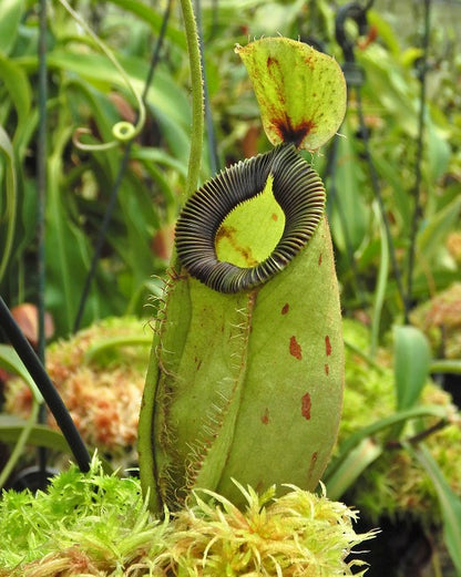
- How far away does the striped peristome seen at (238, 191) sit from the point where this was shot?
- That's 0.370 m.
- What's the physical length of the striped peristome seen at (238, 191)?
- 0.050 m, roughly.
